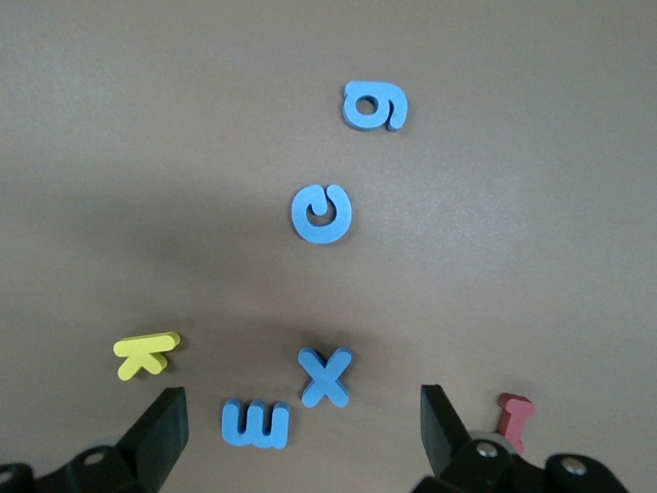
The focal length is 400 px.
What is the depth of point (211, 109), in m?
0.209
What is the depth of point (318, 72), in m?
0.209
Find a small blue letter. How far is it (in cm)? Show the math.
Location: (388, 100)
Opposite edges: (343, 105), (407, 107)
Size in the image = sqrt((407 - 343)**2 + (107 - 105)**2) = 64 px
Physical size ~ 3.3 cm
Depth = focal length * physical size / size in the image = 400 * 3.3 / 64 = 20.6 cm
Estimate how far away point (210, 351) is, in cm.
22.0
